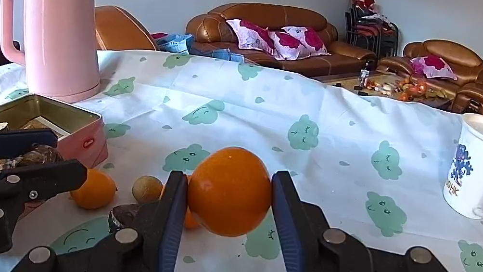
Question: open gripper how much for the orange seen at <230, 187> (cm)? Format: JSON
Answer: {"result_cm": 3.5}

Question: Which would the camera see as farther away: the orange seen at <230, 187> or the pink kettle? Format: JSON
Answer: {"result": "pink kettle"}

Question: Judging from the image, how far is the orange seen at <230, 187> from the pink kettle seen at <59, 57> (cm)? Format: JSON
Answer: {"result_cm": 42.0}

